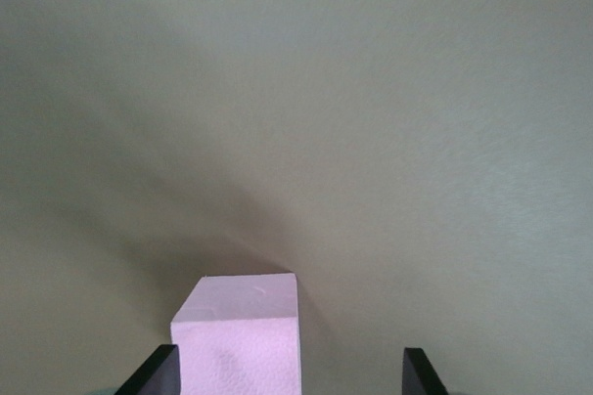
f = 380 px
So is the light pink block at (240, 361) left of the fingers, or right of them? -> Left
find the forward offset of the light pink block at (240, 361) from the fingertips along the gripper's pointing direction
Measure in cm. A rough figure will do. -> 1 centimetre
